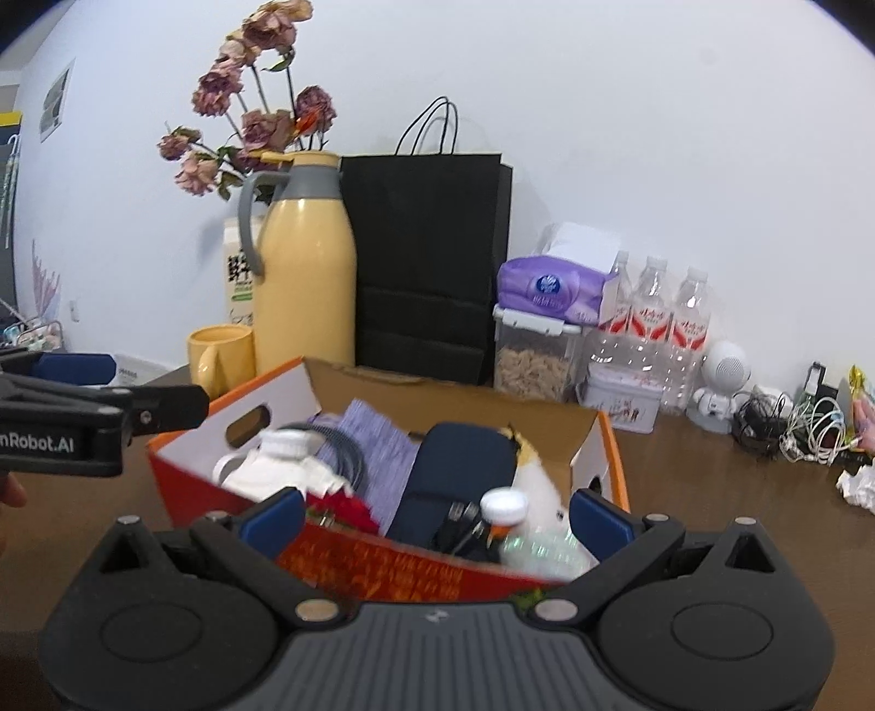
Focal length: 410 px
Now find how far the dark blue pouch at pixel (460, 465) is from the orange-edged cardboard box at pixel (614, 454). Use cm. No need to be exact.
About 12 cm apart.
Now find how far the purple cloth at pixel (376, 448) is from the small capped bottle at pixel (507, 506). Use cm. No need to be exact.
About 15 cm apart.
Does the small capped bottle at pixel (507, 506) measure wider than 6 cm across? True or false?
false
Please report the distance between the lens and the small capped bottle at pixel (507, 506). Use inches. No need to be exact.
I'd say 9 in.
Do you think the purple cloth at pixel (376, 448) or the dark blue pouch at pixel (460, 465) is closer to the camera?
The dark blue pouch is closest.
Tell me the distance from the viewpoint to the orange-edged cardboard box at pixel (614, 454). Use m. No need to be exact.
I'd say 0.29 m.
